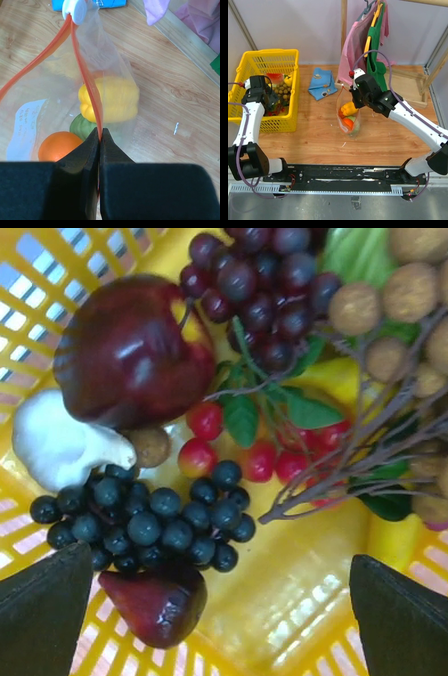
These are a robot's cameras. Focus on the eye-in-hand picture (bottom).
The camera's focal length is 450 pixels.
1. Measured only along the gripper's pointing direction, how far away from the fingertips is the red apple at (129, 356)? Reply in plain English.
Moving straight along its axis, the tool tip reaches the level of the red apple at (129, 356) after 110 millimeters.
2. How far in front of the tool tip does the small dark red fruit at (155, 607) sit along the tool axis, ignoring sideways offset? Reply in plain English.
Along where the gripper points, the separation between its tips and the small dark red fruit at (155, 607) is 30 millimeters.
3. Am I to the right of the small dark red fruit at (155, 607), meaning I should slide left? Reply YES or NO.
YES
4. Compared with the jaws, is the red apple at (129, 356) on the left or the right? Reply in plain English.
To reach the red apple at (129, 356), the hand has to go left.
